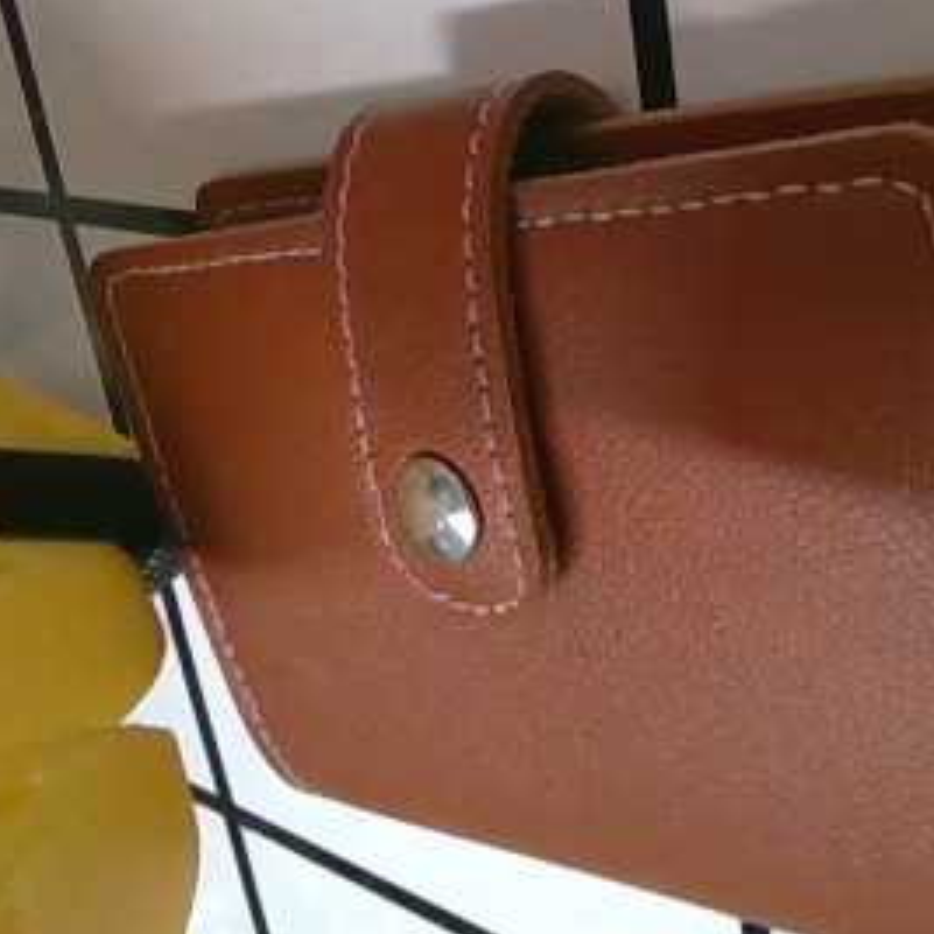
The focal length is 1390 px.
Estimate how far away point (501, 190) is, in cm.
11.1
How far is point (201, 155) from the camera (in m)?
0.162
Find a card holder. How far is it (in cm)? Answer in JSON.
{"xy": [662, 494], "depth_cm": 11.0}
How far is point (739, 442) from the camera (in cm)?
10.3
